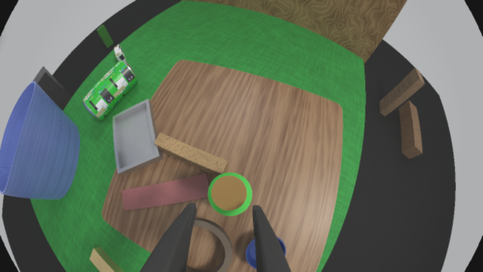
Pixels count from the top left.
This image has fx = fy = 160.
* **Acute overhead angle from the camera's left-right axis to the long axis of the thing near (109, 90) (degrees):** 54
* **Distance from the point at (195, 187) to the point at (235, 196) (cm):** 11.5
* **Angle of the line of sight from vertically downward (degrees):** 23
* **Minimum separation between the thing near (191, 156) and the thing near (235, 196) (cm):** 0.4
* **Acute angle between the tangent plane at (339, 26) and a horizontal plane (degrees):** 90
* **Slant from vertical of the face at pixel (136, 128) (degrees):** 90
